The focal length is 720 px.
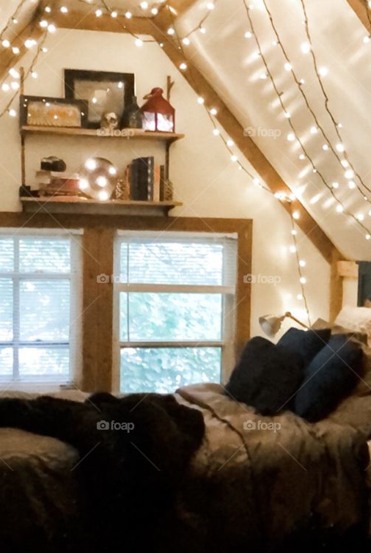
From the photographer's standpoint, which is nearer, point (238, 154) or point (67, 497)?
point (67, 497)

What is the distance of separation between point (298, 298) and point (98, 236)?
1500 millimetres

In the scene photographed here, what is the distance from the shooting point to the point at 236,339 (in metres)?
5.08

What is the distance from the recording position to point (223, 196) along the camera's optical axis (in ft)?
16.4

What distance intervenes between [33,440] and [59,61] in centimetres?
274

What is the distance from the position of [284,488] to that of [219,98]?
2.93 meters

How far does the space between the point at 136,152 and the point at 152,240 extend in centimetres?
61

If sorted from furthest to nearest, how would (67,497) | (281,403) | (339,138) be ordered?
(339,138)
(281,403)
(67,497)

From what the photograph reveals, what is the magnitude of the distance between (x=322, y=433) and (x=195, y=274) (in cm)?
223

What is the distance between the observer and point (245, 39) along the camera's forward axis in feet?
13.3

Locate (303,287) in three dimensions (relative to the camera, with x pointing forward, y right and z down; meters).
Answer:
(5.15, 0.85, 0.08)

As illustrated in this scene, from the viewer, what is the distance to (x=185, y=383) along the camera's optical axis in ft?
16.6

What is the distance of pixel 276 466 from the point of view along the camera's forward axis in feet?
9.38

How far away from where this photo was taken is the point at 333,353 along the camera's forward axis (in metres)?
3.29

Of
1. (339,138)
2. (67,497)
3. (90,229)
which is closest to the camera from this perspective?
(67,497)

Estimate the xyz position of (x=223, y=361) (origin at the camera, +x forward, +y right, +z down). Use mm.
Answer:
(5125, 269, 597)

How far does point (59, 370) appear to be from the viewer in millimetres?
4861

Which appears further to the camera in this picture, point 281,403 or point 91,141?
point 91,141

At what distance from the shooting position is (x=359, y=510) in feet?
9.40

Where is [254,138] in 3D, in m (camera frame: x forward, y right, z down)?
(4.96, 0.48, -0.97)

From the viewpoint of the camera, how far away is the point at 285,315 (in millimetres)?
4822

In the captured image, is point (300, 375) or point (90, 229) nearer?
point (300, 375)

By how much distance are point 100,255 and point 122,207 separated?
36 cm
